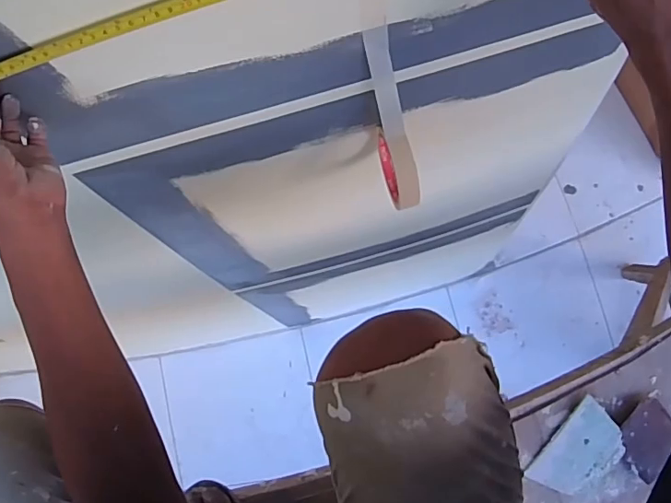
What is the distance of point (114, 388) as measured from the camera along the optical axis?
375mm

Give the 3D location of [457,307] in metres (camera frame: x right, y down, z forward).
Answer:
(0.386, 0.189, 1.765)

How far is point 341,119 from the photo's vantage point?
0.580 m

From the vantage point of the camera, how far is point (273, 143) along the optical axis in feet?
1.960

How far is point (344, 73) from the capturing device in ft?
1.592

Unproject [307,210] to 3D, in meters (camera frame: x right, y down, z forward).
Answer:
(-0.041, -0.060, 0.822)

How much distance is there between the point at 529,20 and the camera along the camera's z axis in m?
0.502

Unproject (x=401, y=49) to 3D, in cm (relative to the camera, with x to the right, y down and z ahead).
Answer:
(6.1, -17.5, 47.8)

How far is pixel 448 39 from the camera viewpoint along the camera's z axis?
485 mm

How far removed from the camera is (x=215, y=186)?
0.663m

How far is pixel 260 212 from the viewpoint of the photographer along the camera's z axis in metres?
0.789

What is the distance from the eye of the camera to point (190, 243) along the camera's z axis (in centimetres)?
84.1
